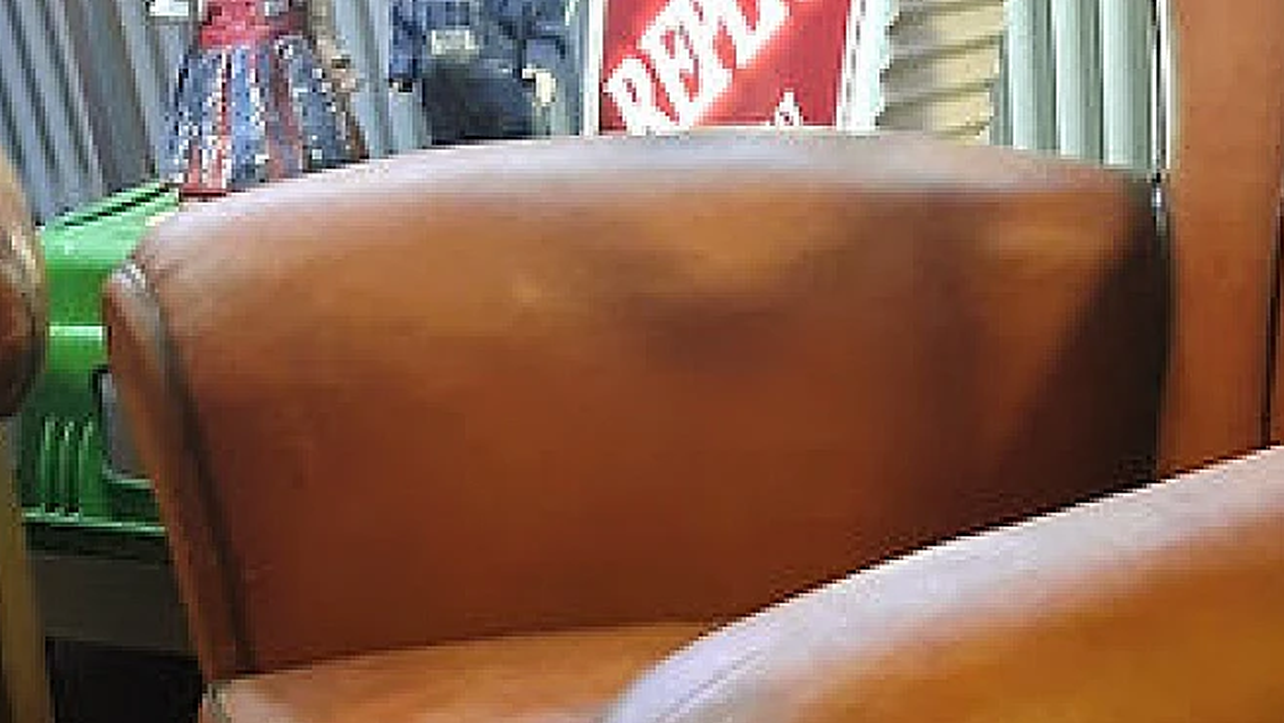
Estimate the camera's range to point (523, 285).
around 2.13m
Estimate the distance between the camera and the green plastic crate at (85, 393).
around 2.85m
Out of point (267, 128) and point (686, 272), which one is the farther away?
point (267, 128)
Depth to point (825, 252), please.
around 2.15m
